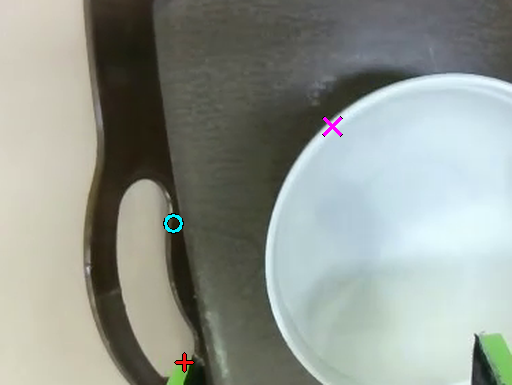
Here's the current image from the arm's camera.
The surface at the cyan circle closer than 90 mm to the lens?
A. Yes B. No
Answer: B. No
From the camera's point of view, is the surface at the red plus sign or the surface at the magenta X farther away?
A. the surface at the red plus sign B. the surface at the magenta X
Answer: B. the surface at the magenta X
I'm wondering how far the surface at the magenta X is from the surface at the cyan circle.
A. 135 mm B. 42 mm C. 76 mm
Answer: C. 76 mm
